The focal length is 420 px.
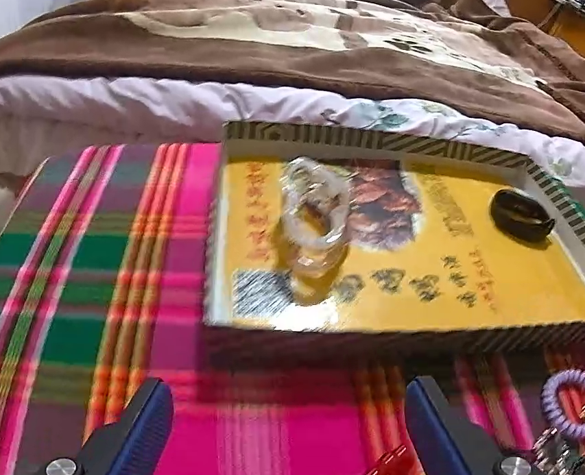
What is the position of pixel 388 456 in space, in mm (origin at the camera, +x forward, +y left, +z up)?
(160, -41, -93)

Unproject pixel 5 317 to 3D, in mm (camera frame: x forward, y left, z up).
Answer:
(219, 182, -47)

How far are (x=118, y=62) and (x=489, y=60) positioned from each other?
115.4cm

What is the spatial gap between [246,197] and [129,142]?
0.389 m

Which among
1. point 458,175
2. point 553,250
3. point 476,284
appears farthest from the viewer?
point 458,175

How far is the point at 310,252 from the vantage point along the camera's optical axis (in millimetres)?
262

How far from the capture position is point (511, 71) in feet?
3.764

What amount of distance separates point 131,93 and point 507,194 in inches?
21.42

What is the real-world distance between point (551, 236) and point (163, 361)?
1.171ft

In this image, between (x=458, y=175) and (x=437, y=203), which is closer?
(x=437, y=203)

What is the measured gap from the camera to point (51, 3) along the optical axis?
1.674 meters

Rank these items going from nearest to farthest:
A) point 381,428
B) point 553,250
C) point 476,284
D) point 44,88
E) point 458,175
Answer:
point 381,428 < point 476,284 < point 553,250 < point 458,175 < point 44,88

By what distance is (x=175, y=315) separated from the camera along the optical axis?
9.50 inches

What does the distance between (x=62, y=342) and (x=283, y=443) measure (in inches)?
5.46

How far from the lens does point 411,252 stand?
30.4 centimetres

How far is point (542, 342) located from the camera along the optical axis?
0.239 m

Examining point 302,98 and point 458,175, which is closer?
point 458,175

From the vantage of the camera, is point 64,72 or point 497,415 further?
point 64,72

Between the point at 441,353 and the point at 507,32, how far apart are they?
173.9 cm

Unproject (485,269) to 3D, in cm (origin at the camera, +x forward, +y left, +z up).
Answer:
(30.1, -14.8, -2.2)

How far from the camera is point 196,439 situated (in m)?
0.185

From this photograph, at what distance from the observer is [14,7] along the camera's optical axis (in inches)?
53.68

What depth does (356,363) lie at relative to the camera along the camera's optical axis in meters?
0.230
